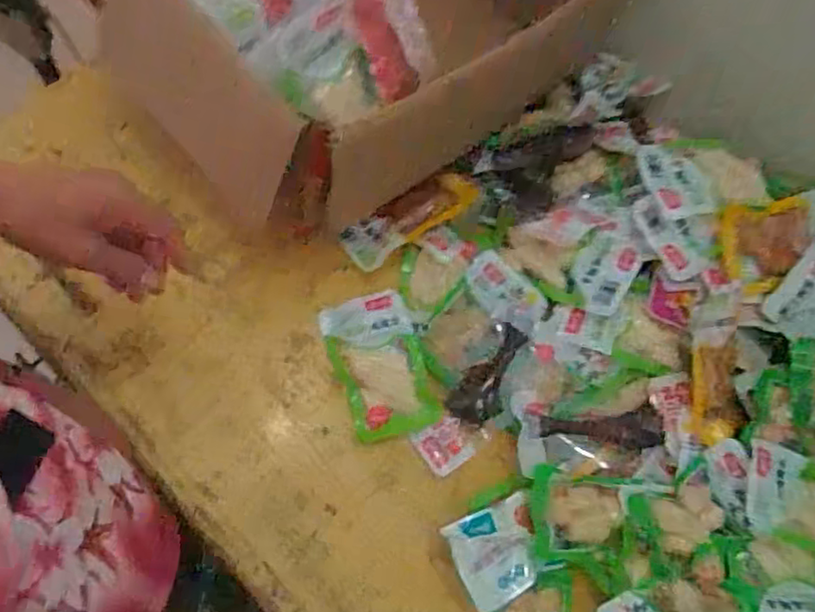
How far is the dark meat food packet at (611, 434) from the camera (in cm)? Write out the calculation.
Opposite edges: (519, 430), (666, 434)
Physical span ≈ 13.0 cm
Span in the image = sqrt((666 - 519)^2 + (434 - 430)^2) = 147 px
Focal length ≈ 630 px
Distance from the camera = focal length * physical span / span in the image = 630 * 13.0 / 147 = 55.7 cm
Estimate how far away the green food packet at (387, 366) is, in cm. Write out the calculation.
Opposite edges: (358, 297), (401, 436)
Physical span ≈ 13.5 cm
Span in the image = sqrt((401 - 358)^2 + (436 - 297)^2) = 145 px
Distance from the camera = focal length * physical span / span in the image = 630 * 13.5 / 145 = 58.7 cm
